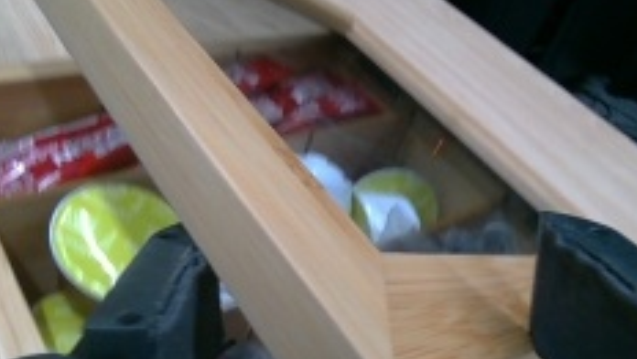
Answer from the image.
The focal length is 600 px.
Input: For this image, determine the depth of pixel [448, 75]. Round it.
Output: roughly 53 cm
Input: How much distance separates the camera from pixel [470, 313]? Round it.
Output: roughly 11 cm
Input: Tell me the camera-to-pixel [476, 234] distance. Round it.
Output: roughly 25 cm
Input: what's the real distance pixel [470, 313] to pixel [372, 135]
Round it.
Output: roughly 21 cm
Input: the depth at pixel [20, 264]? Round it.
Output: roughly 22 cm
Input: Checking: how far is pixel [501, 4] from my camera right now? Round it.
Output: roughly 168 cm
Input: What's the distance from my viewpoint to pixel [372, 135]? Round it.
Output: roughly 31 cm
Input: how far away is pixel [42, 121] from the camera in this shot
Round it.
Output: roughly 27 cm
